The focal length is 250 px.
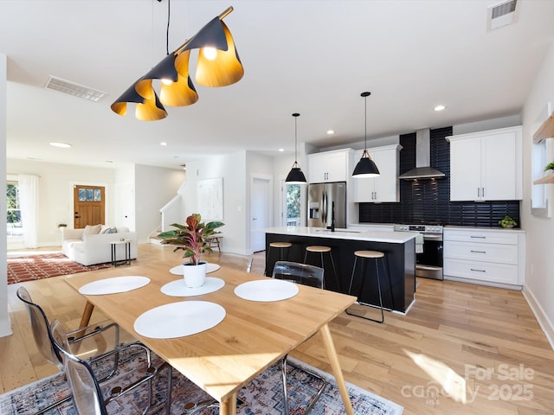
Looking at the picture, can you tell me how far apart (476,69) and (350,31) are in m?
1.58

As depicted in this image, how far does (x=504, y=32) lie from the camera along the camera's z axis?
2.07 metres

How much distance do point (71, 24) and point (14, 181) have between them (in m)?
8.23

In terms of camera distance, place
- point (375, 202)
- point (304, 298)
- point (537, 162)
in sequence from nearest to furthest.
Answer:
point (304, 298) < point (537, 162) < point (375, 202)

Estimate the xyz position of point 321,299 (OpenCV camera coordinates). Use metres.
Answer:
(0.24, 0.50, 1.38)

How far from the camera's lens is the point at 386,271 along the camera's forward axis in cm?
295

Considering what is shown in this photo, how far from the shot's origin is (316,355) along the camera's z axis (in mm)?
2053

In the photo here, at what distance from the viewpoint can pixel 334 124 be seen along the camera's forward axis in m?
4.42

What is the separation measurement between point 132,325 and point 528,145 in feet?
15.5

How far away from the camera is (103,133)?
4812 millimetres

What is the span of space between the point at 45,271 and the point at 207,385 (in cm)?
596

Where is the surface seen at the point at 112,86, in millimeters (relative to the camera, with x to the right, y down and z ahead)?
(-1940, -1420, 2969)

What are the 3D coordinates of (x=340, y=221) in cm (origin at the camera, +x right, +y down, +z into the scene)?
(130, 29, 517)

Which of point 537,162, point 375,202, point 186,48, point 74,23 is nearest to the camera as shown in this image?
point 186,48

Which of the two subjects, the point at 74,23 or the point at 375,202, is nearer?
the point at 74,23

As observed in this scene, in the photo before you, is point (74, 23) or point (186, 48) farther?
point (74, 23)

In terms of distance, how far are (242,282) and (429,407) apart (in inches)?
54.2

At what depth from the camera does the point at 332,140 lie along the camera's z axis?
18.0ft

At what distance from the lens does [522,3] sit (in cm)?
178

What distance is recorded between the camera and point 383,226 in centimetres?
489

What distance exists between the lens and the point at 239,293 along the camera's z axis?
1462 millimetres

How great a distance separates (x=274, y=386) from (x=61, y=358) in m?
1.24
